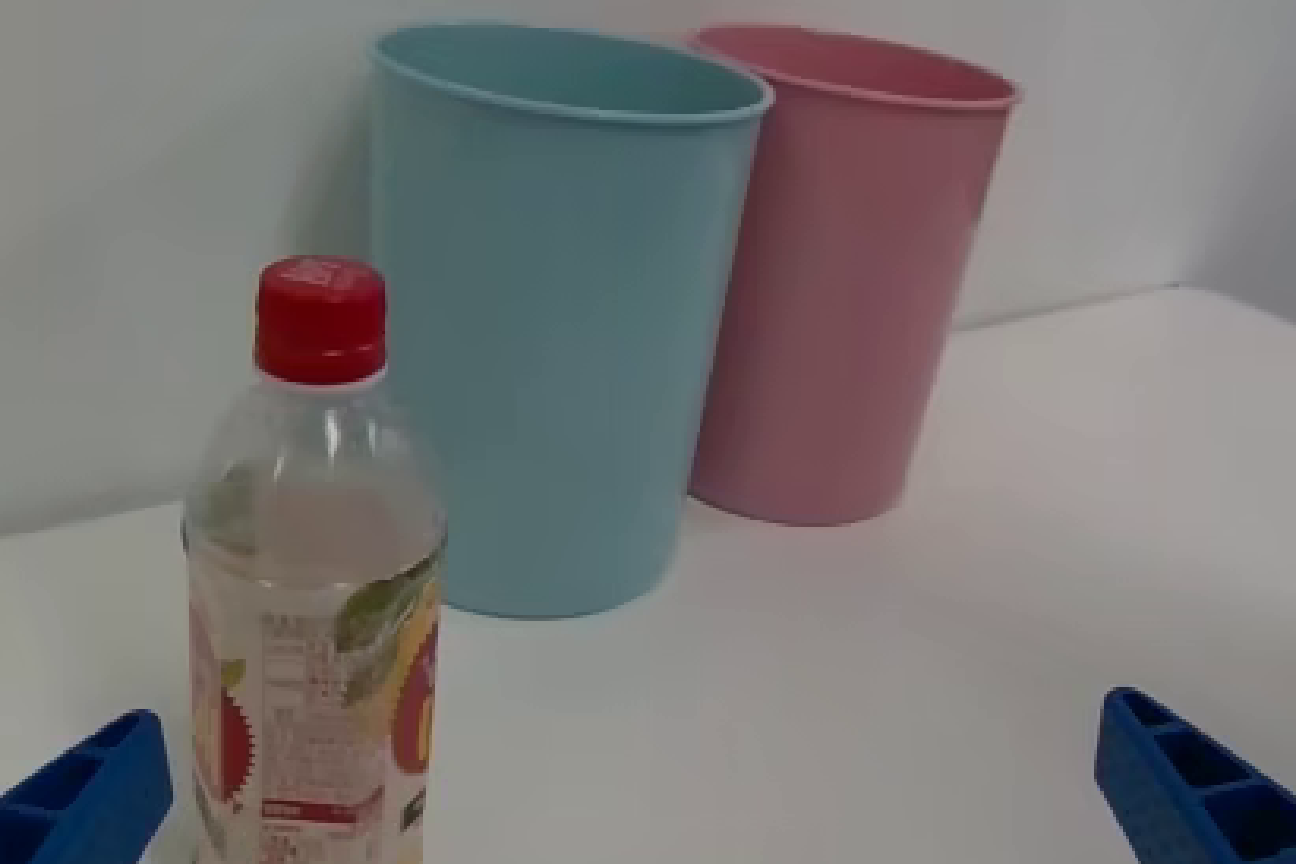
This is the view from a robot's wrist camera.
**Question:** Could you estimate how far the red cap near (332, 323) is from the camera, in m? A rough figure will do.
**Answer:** 0.29 m.

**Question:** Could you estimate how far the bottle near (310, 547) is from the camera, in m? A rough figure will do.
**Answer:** 0.30 m.

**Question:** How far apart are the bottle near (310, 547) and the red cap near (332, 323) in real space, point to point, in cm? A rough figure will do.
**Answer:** 5 cm.

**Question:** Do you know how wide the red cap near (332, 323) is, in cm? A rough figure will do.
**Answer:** 3 cm.

